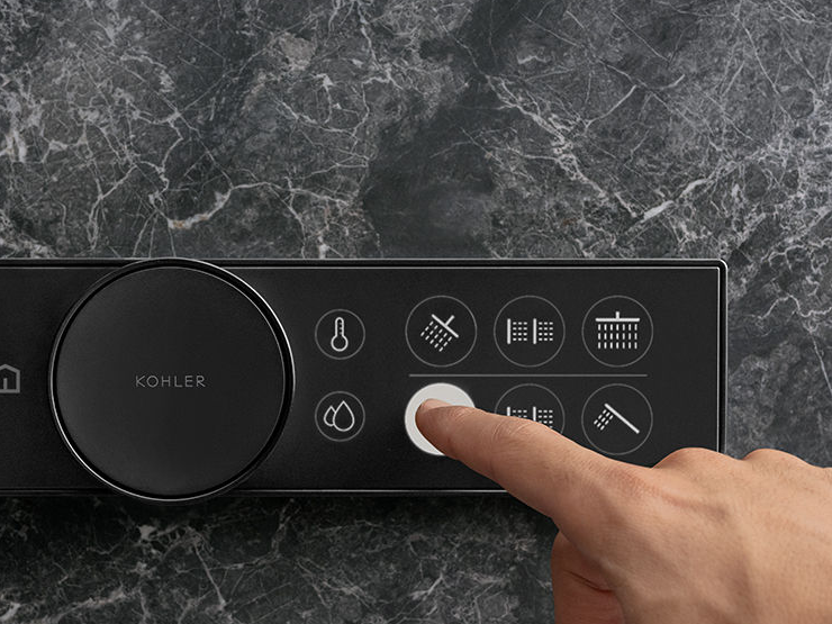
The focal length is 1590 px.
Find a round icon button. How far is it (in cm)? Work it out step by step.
Position in the image: (533, 406)
Opposite edges: (500, 397), (564, 414)
Size in pixels = √((564 - 500)² + (414 - 397)²) = 66 px
Real size ≈ 2.2 cm
Depth = focal length × real size / size in pixels = 1590 × 2.2 / 66 = 53.0 cm
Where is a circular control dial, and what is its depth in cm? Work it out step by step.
Position in the image: (170, 380)
Opposite edges: (118, 489), (220, 269)
Size in pixels = √((220 - 118)² + (489 - 269)²) = 242 px
Real size ≈ 7.8 cm
Depth = focal length × real size / size in pixels = 1590 × 7.8 / 242 = 51.2 cm
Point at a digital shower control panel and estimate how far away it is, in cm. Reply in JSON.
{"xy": [316, 368], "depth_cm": 51.5}
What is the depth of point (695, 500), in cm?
43.3
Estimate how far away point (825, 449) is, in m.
0.54
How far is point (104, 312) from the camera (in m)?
0.51
